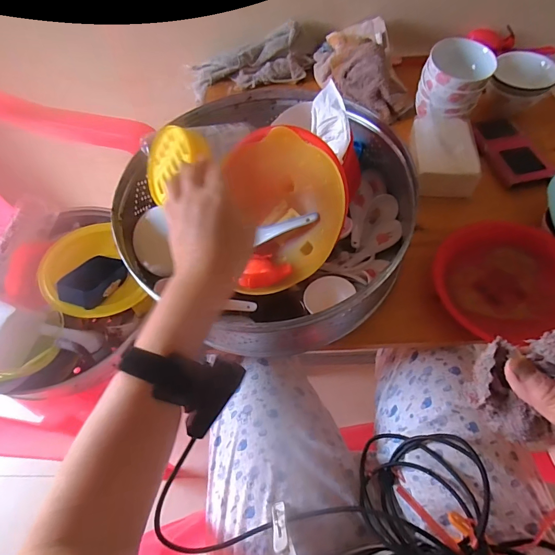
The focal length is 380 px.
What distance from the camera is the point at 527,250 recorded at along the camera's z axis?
51.6 centimetres

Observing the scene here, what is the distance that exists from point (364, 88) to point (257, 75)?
0.240 meters

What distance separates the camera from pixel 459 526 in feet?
1.225

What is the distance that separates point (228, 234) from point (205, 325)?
8.0 centimetres

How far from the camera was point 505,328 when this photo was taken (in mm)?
464

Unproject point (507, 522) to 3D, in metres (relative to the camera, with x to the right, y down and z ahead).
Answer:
(0.234, 0.249, 0.382)

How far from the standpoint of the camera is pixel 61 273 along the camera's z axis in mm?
591

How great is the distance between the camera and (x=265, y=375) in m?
0.494

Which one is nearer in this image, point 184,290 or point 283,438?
point 184,290

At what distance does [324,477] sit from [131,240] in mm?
384

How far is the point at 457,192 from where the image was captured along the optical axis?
575 mm

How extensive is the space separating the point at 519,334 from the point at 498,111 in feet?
1.457

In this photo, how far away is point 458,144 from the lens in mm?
537

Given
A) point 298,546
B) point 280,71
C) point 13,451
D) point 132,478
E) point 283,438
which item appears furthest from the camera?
point 280,71

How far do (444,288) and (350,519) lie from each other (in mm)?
296

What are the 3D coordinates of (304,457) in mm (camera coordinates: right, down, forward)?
(31, 207, 431)

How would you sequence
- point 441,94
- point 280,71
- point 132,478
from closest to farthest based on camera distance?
point 132,478, point 441,94, point 280,71

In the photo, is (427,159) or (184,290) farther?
(427,159)

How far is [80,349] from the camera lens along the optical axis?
0.562 metres

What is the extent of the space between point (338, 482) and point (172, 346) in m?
0.266

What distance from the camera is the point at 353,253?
0.530 meters

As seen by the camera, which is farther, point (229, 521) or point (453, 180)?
point (453, 180)

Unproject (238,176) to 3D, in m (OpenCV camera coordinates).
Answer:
(-0.054, -0.139, 0.515)
